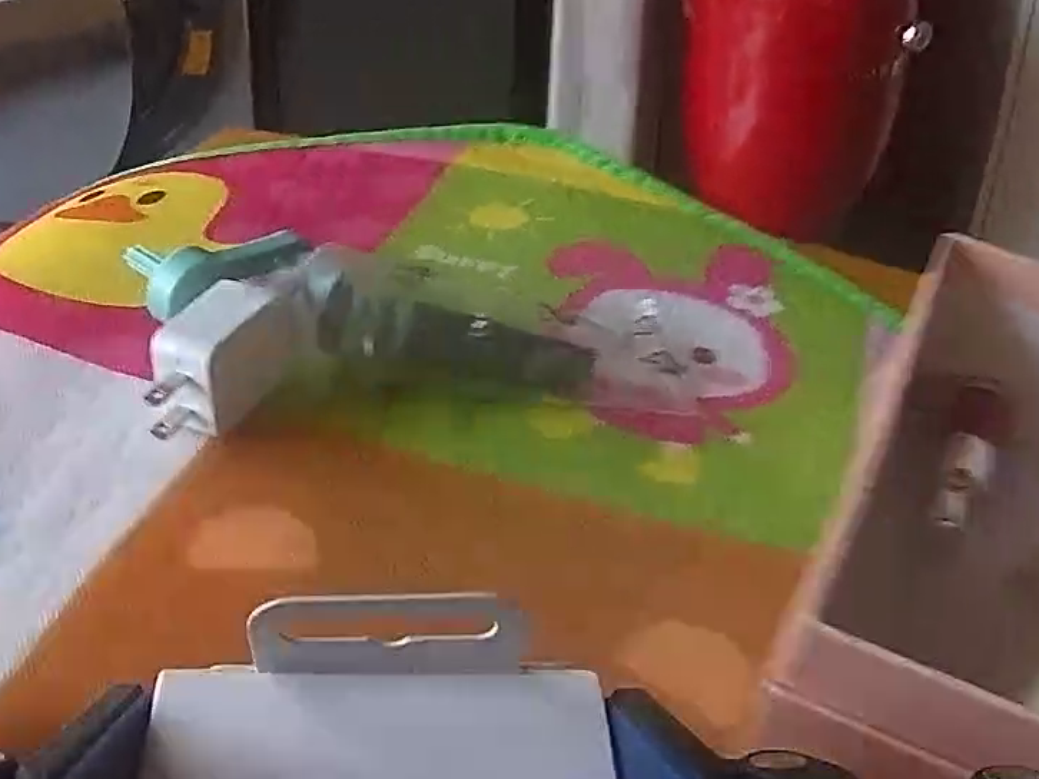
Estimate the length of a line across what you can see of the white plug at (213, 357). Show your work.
Real size: about 3.8 cm
Edge pixels: (174, 316), (257, 404)
Apparent size = sqrt((257 - 174)^2 + (404 - 316)^2) = 121 px
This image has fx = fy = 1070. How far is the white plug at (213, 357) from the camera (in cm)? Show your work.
Distance from the camera = focal length * real size / apparent size = 1070 * 3.8 / 121 = 33.6 cm
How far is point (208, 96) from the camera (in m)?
1.336
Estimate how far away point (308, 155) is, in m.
0.497
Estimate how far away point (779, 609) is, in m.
0.273
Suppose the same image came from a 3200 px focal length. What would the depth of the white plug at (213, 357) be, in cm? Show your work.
Distance from the camera = focal length * real size / apparent size = 3200 * 3.8 / 121 = 100.5 cm
